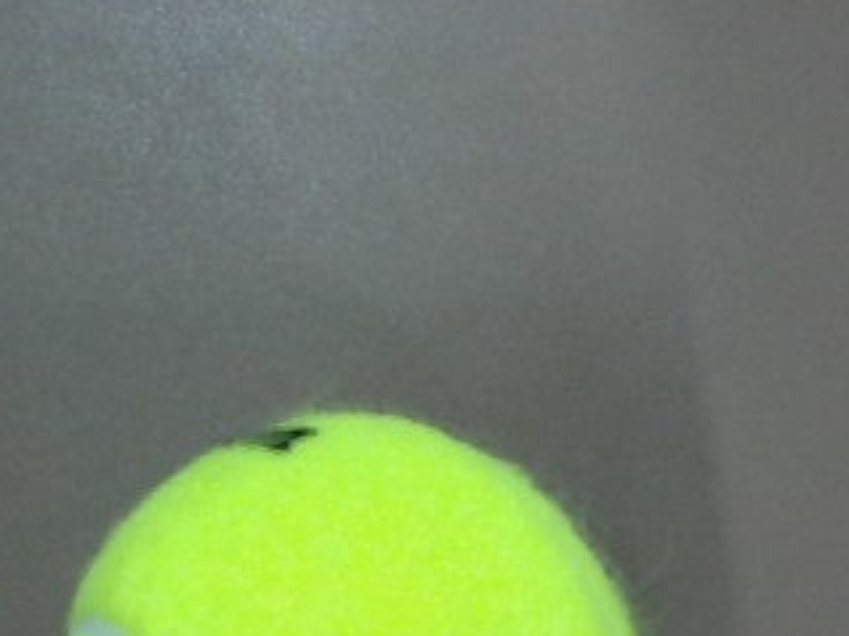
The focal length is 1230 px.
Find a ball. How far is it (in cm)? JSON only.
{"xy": [349, 610], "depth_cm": 12.4}
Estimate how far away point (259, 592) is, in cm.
12.6
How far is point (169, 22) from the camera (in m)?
0.203
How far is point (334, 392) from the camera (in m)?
0.189
